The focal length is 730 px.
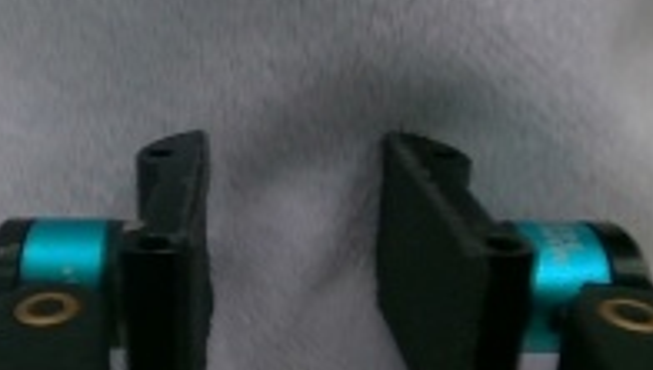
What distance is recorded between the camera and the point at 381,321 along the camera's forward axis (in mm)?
108

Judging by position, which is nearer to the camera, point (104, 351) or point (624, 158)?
point (104, 351)

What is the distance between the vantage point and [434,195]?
0.084 meters

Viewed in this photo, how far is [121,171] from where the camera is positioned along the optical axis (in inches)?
3.71

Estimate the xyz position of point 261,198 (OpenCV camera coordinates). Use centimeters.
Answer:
(-0.9, 0.2, 9.6)

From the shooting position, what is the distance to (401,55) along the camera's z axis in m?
0.095

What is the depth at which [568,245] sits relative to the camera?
0.273 ft

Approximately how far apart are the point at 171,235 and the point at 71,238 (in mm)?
13

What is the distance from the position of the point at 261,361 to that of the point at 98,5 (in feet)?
0.182

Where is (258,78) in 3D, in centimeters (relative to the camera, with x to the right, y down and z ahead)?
(-0.9, -1.4, 9.5)

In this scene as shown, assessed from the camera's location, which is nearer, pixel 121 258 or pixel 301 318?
pixel 121 258

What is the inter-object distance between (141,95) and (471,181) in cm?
4.6

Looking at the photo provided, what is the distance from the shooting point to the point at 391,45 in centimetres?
9.5

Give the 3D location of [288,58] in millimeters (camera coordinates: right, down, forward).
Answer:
(-5, -17, 95)

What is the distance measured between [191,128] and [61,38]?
0.070 feet

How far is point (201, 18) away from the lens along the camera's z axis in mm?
94

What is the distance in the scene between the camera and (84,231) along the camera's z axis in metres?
0.078

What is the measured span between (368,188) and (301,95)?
0.015m

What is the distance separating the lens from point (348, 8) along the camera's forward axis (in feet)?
0.306

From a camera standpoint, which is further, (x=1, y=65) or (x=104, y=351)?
(x=1, y=65)
